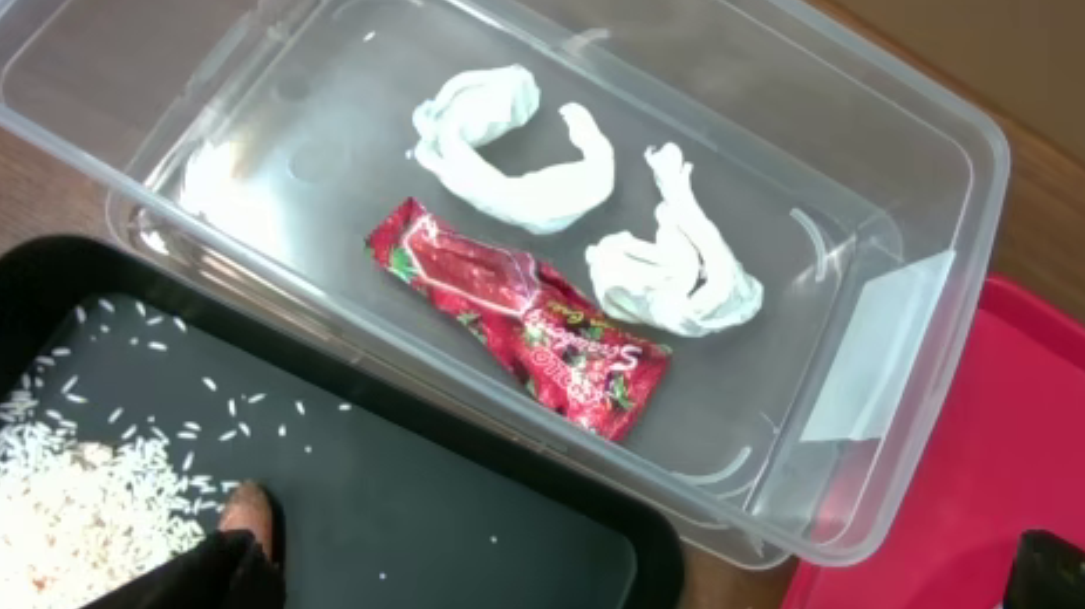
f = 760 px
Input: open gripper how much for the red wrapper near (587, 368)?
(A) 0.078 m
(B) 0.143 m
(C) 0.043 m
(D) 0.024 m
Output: (C)
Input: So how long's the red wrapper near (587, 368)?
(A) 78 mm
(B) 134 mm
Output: (B)
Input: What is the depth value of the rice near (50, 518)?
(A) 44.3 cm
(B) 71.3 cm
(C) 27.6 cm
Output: (C)
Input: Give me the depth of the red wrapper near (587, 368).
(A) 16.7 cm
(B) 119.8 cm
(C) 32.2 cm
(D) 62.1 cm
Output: (C)
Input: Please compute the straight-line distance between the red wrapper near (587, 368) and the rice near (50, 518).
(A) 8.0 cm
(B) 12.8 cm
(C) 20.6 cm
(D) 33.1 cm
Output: (C)
